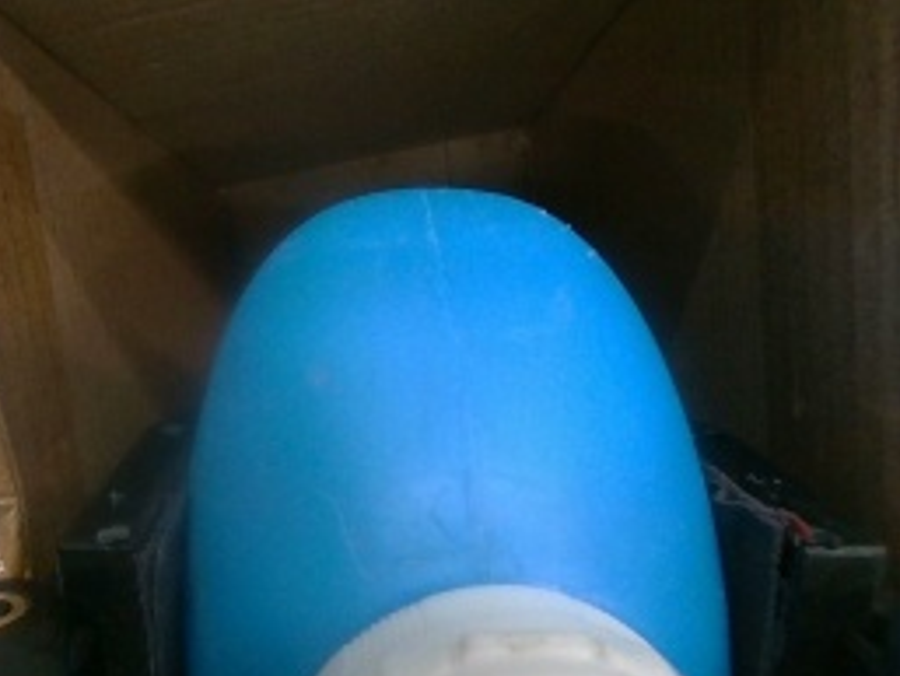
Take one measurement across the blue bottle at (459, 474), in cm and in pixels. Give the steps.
Physical size ≈ 5.3 cm
Opposite edges: (193, 544), (681, 417)
Size in the image = √((681 - 193)² + (544 - 417)²) = 504 px
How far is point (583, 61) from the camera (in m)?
0.16
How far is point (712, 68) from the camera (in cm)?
10.6
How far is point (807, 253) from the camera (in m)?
0.09
